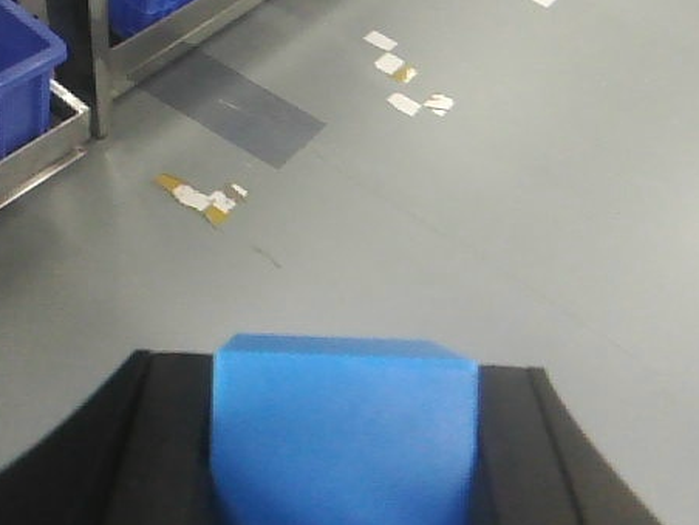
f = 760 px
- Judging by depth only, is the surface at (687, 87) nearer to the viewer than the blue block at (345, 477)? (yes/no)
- no
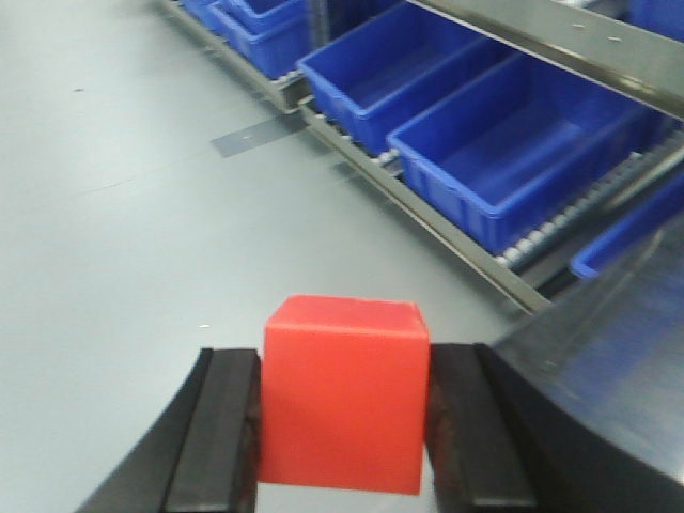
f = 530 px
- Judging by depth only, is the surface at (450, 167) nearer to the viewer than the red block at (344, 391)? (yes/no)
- no
